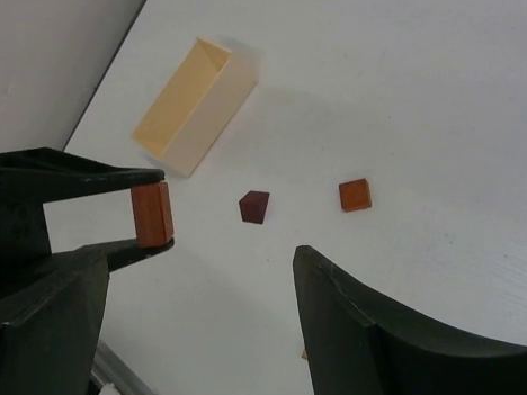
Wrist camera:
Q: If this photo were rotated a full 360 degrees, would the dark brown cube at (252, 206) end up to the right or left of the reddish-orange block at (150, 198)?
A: right
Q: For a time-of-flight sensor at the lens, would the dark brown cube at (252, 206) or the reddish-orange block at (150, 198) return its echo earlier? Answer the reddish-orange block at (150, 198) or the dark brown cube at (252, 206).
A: the reddish-orange block
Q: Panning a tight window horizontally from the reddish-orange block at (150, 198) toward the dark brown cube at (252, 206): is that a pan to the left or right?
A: right
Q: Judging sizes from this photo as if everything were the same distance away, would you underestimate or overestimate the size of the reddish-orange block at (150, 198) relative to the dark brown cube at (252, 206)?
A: overestimate
